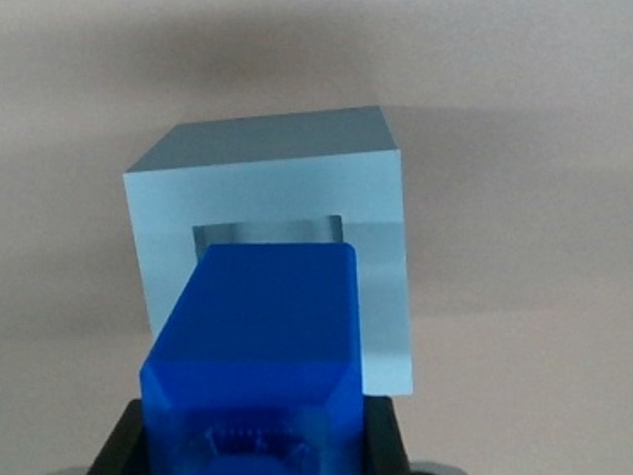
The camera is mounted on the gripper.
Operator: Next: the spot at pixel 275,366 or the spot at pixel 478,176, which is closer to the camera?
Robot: the spot at pixel 275,366
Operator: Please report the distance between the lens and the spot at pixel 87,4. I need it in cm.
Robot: 26.8 centimetres
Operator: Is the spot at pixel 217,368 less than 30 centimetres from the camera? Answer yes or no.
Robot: yes
